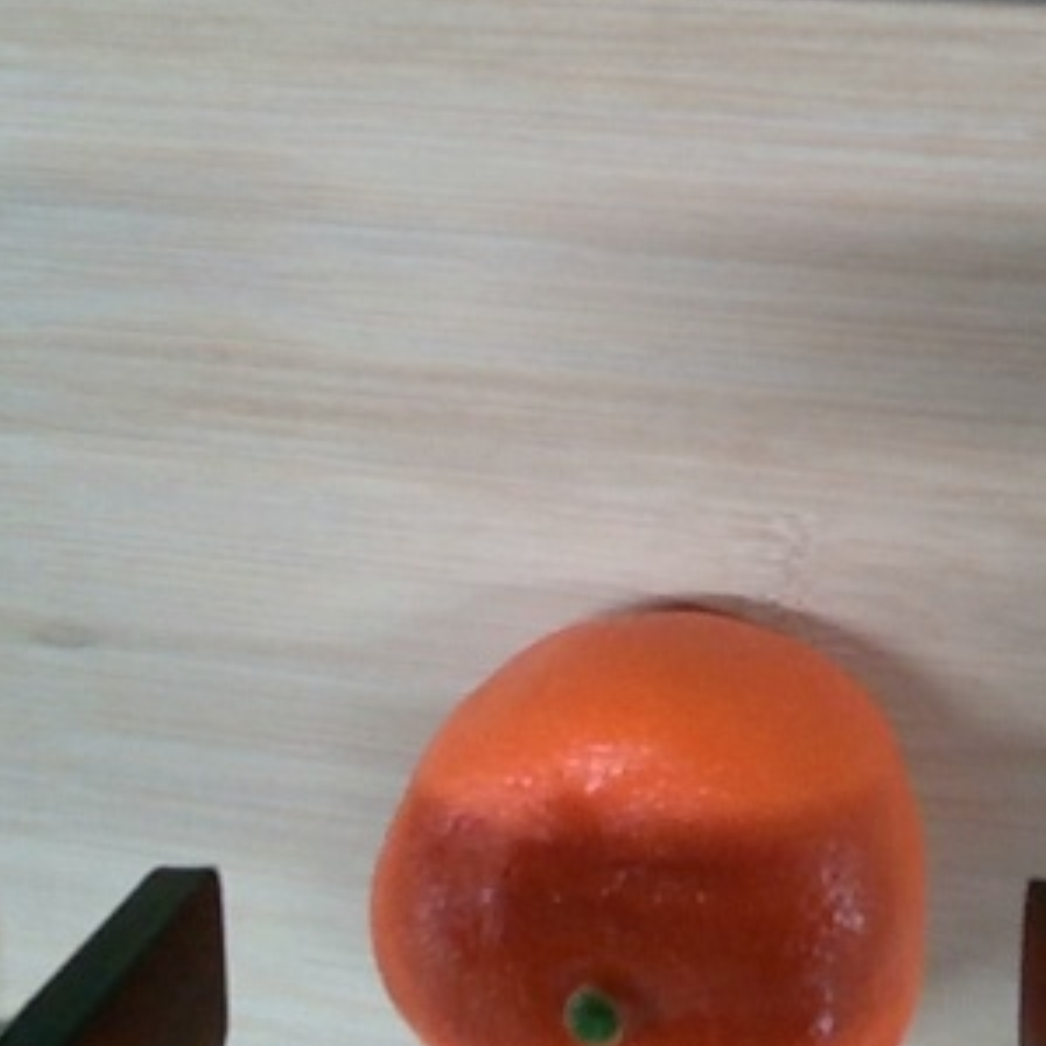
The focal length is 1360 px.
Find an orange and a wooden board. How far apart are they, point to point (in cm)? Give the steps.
Orange: at (648, 879), depth ≈ 16.1 cm
Wooden board: at (323, 337), depth ≈ 20.7 cm
Gap in the image plane ≈ 8.6 cm
Depth gap = 20.7 − 16.1 = 4.6 cm
Straight-line distance = √(gap in the image plane² + depth gap²) = √(8.6² + 4.6²) = 9.8 cm
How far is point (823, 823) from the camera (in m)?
0.166
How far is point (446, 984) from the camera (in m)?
0.168
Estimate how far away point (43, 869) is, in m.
0.241
